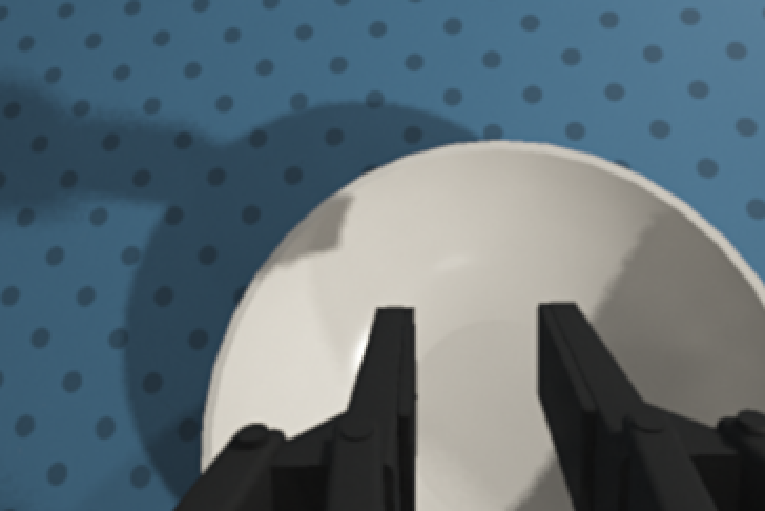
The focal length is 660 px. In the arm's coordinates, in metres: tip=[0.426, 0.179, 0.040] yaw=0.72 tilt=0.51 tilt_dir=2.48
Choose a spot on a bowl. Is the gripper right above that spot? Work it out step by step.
Bowl: pixel (480, 335)
Where the gripper would land: (487, 359)
Gap right in the picture ≈ -0.002 m
Gap up in the picture ≈ 0.008 m
Picture right, in the arm's axes = (cos(yaw), sin(yaw)) = (cos(0.72), sin(0.72)) = (0.752, 0.659)
Picture up, in the arm's axes = (-sin(yaw), cos(yaw)) = (-0.659, 0.752)
Move = gap right × picture right + gap up × picture up = -0.002 × (0.752, 0.659) + 0.008 × (-0.659, 0.752) = (-0.007, 0.005) m
Goal = tip + move = (0.426, 0.179) + (-0.007, 0.005) = (0.419, 0.184) m
Length of the move = √((-0.007)² + 0.005²) = 0.009 m
Lined up (within 0.02 m)? 0.009 < 0.02, so yes
